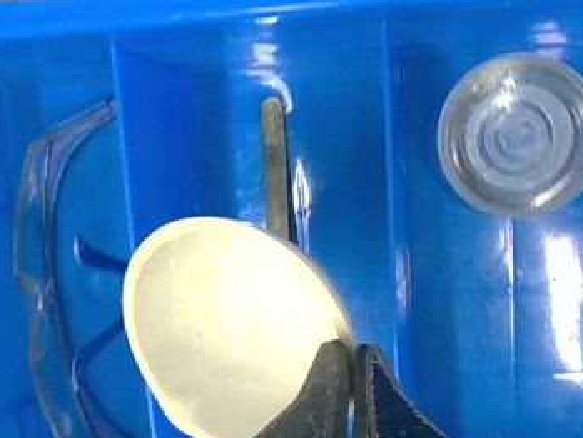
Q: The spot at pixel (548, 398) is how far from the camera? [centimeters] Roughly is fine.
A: 24 cm.
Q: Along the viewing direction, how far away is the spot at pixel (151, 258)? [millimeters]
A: 157 mm.
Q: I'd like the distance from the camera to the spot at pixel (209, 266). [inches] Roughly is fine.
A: 6 in.
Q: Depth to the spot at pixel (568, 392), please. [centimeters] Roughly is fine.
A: 24 cm.
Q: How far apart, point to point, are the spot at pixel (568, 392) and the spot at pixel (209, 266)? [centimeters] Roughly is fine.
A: 16 cm.
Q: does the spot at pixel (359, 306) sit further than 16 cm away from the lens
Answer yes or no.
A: Yes.
